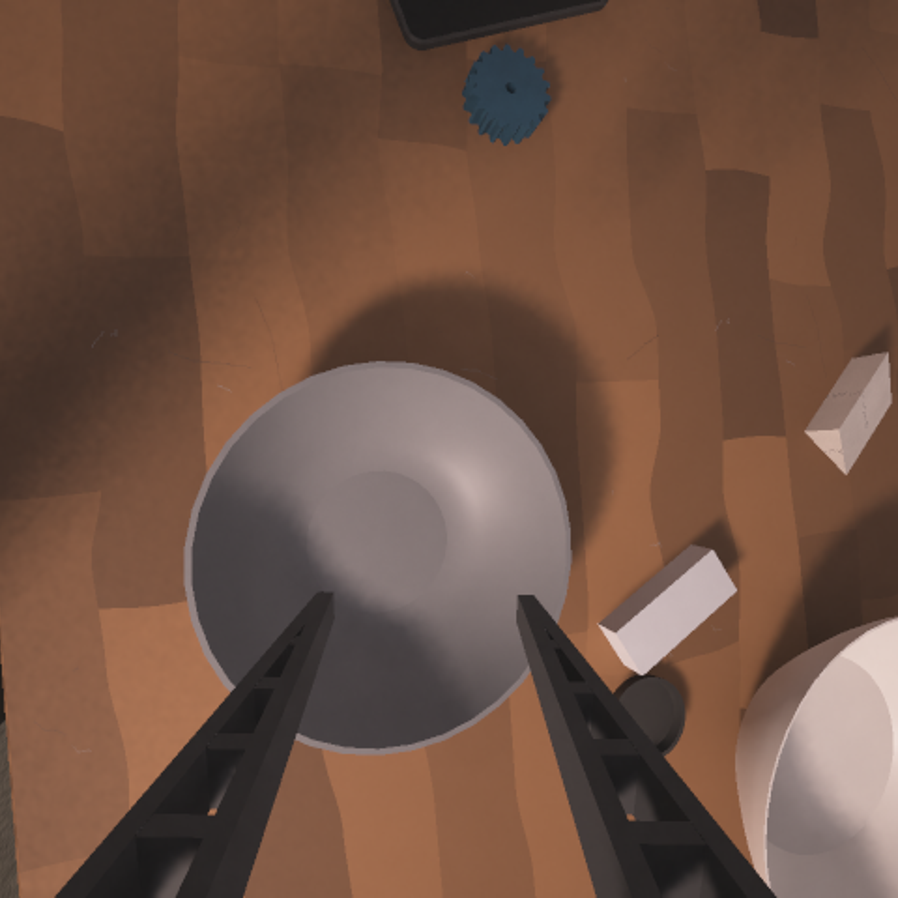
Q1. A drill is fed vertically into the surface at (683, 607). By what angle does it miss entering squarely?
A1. approx. 0°

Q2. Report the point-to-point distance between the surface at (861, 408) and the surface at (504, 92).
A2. approx. 324 millimetres

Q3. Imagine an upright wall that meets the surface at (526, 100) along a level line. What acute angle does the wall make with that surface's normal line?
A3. approx. 1°

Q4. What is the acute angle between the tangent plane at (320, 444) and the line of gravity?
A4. approx. 50°

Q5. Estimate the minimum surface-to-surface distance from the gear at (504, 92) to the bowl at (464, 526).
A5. approx. 164 millimetres

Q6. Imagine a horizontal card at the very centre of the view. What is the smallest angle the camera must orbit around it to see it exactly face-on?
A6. approx. 16°

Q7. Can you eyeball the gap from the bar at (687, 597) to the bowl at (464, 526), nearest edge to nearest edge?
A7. approx. 68 millimetres

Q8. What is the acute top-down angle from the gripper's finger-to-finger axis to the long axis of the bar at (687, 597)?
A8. approx. 35°

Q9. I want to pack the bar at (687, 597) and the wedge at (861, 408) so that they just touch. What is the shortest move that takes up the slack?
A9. approx. 125 millimetres

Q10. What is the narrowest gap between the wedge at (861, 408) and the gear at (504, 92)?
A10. approx. 283 millimetres

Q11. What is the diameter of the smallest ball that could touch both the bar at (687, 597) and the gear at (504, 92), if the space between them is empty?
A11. approx. 285 millimetres

